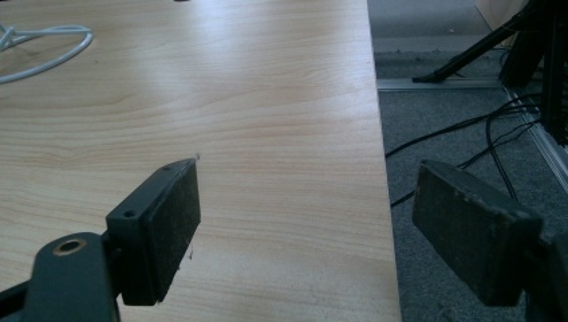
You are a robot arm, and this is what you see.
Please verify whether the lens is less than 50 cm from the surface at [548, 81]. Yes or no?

no

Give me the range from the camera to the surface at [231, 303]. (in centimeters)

12.1 cm

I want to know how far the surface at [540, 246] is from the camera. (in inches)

2.5 in

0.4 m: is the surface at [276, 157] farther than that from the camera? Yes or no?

no

